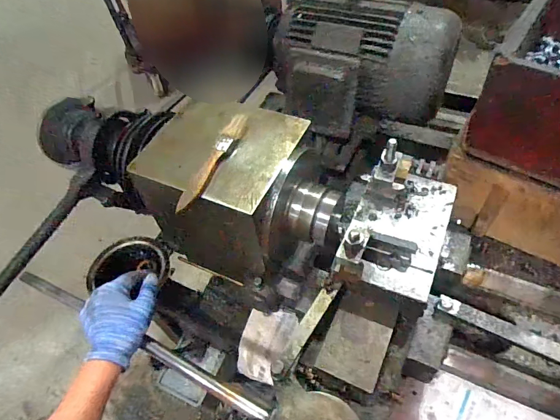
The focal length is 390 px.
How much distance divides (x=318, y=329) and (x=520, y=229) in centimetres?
41.5

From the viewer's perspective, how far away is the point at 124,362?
0.45m

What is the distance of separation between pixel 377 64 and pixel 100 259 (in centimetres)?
56.4

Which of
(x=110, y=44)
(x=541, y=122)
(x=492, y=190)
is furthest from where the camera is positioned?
(x=110, y=44)

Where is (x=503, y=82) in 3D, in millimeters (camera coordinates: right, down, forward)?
(285, -163, 489)

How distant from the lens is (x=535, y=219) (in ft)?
1.99

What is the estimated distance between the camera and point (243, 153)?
45.4cm

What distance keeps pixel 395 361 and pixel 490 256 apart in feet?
1.10

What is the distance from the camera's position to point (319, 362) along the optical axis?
0.43 m

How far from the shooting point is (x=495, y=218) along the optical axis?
2.120 feet

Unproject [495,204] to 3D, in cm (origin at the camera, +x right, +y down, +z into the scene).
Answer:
(34.8, -0.9, 62.1)

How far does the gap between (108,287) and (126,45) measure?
590 millimetres

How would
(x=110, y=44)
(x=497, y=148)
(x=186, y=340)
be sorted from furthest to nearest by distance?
1. (x=110, y=44)
2. (x=186, y=340)
3. (x=497, y=148)

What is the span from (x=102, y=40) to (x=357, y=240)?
2.247 ft

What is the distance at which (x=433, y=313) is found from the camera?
46.4cm

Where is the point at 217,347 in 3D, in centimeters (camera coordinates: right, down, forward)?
(-10.9, 24.0, 68.3)

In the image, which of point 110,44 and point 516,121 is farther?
point 110,44

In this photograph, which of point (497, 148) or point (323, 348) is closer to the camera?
point (323, 348)

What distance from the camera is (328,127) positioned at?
2.256 feet

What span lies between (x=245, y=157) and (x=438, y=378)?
392 millimetres

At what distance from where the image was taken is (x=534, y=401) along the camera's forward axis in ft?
1.43

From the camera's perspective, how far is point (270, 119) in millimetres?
485

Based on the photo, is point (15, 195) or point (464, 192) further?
point (464, 192)
